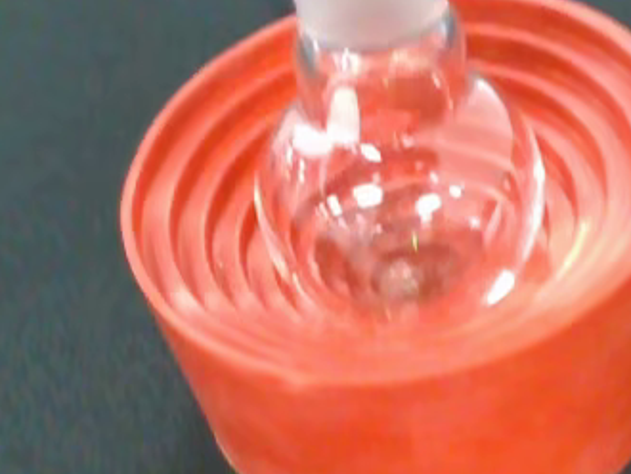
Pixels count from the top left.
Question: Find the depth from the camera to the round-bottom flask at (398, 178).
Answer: 7.3in.

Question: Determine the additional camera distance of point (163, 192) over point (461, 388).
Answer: 1.6in.

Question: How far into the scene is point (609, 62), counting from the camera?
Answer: 8.1in.

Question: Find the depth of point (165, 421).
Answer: 9.0in.

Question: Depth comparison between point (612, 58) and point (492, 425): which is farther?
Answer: Point (612, 58).

